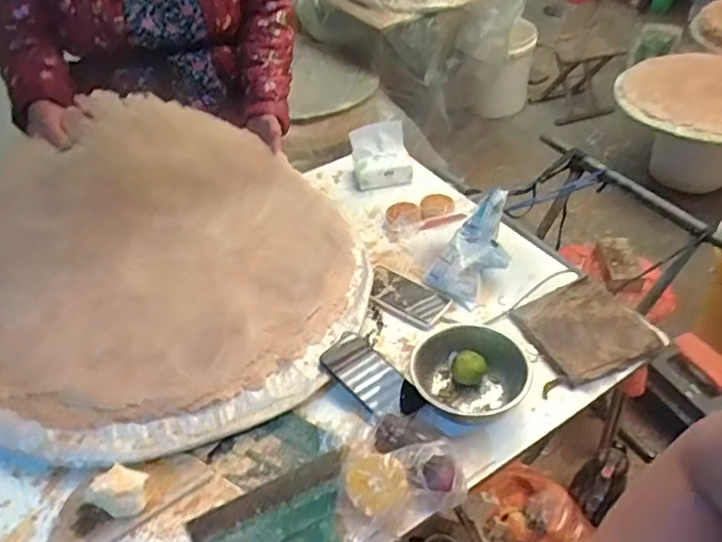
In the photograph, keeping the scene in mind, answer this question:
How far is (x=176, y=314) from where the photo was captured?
980mm

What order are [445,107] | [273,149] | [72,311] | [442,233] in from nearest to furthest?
[72,311] < [442,233] < [273,149] < [445,107]

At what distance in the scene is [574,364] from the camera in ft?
2.86

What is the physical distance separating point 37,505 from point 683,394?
4.603ft

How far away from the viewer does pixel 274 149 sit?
1235 mm

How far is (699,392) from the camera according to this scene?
1.45 meters

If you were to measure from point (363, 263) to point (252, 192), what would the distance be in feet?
0.85

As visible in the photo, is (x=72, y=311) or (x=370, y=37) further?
(x=370, y=37)

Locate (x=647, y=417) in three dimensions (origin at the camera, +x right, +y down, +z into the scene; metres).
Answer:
(0.744, 0.380, 1.516)

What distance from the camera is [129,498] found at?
730 mm

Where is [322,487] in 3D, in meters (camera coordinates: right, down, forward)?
(-0.048, 0.276, 0.759)

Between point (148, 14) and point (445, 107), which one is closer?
point (148, 14)

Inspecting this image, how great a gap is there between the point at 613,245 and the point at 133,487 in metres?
1.17

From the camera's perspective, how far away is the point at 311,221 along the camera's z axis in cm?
114.2

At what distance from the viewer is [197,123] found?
112.7 cm

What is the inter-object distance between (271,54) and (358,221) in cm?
41.9

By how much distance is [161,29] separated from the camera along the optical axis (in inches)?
46.09

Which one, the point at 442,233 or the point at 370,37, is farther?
the point at 370,37

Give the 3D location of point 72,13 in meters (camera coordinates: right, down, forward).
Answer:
(-0.535, -0.480, 1.124)

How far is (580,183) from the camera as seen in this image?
1318 millimetres

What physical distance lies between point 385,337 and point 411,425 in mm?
188

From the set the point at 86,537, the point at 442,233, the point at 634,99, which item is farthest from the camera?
the point at 634,99

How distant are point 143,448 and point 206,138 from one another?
57.2 cm
